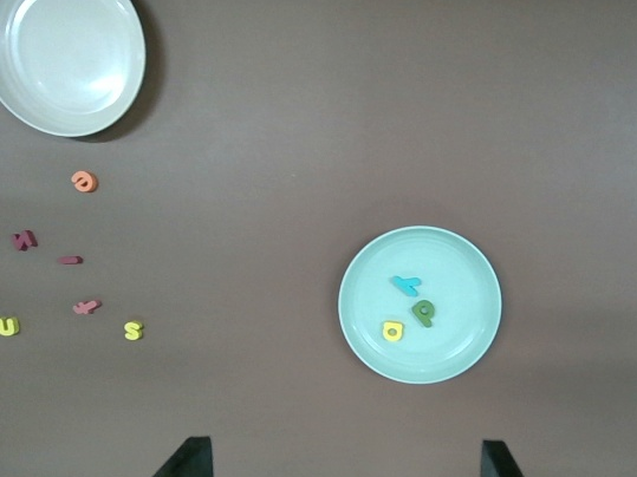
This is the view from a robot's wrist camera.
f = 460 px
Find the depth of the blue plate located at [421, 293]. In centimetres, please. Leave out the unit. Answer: 57.7
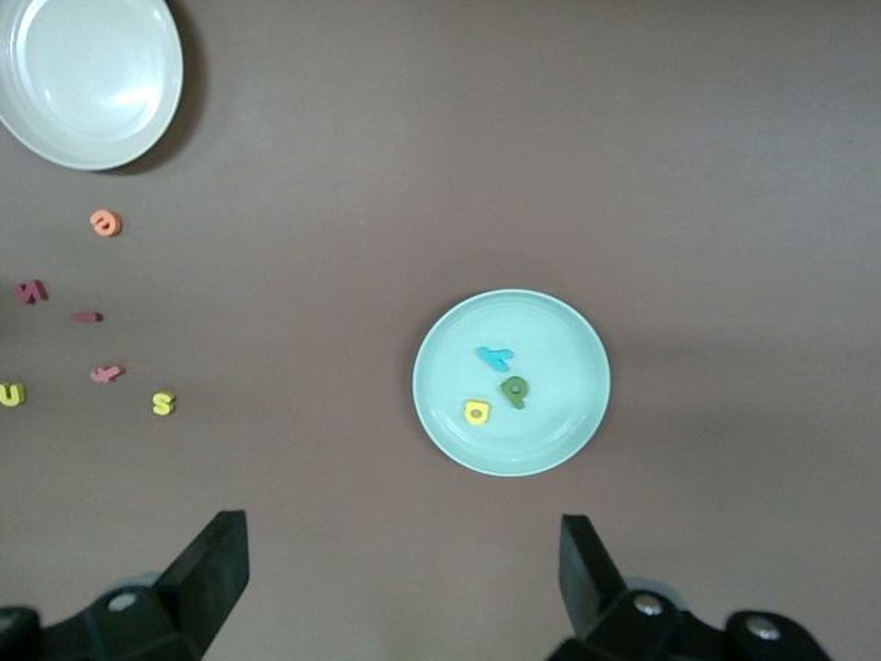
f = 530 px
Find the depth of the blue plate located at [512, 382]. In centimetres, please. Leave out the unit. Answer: 55.7
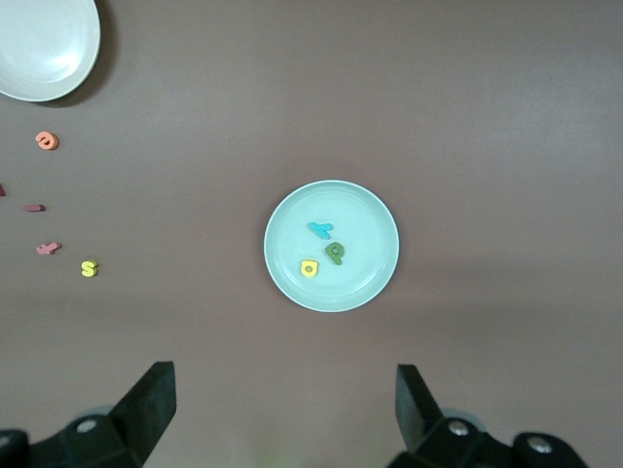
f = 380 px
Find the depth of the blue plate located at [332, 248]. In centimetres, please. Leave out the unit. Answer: 57.3
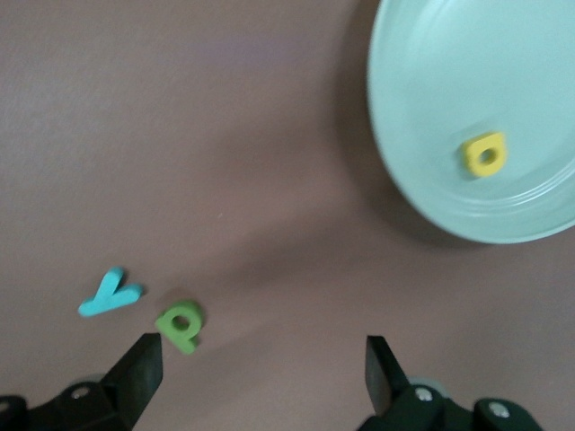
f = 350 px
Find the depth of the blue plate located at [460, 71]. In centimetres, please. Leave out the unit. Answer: 20.1
